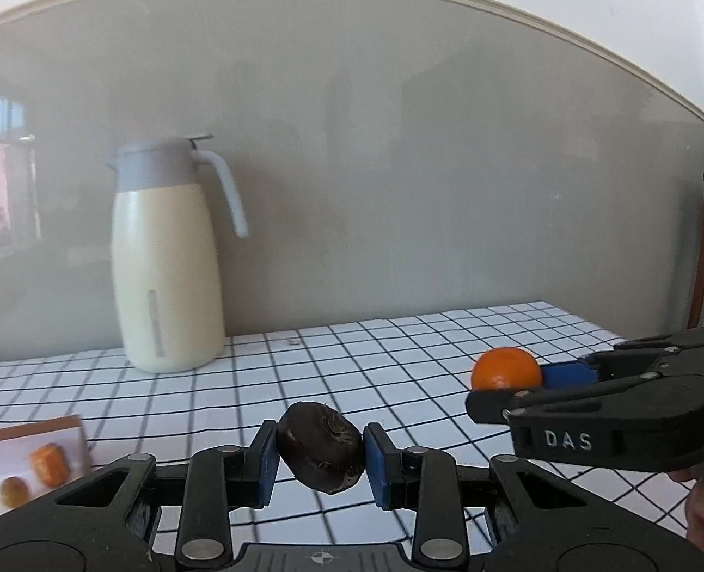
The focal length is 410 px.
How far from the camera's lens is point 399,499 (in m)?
0.10

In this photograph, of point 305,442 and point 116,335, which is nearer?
point 305,442

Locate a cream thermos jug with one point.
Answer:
(170, 263)

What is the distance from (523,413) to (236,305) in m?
0.48

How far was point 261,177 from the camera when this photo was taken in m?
0.54

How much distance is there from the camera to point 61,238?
0.46 meters

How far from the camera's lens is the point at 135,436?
1.024ft

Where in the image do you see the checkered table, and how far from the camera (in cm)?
[377,361], 47.7 cm

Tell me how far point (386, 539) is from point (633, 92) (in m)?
1.06

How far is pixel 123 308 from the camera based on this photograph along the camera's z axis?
0.42 m

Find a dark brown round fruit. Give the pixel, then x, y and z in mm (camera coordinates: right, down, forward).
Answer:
(322, 447), at (-9, 53, 125)

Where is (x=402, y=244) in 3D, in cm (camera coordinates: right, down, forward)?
(7.8, -6.4, 62.3)

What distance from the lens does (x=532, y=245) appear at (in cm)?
70.3

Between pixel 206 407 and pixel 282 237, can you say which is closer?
pixel 206 407

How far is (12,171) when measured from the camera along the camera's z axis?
0.41 meters

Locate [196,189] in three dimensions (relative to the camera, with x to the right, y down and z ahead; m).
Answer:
(-0.175, -0.114, 0.434)

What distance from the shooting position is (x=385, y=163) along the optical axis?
587 mm

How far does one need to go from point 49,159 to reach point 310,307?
448 millimetres

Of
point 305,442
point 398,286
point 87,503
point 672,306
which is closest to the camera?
point 87,503

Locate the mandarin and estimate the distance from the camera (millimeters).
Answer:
(506, 369), 210 millimeters

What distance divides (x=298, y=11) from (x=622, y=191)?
2.484ft
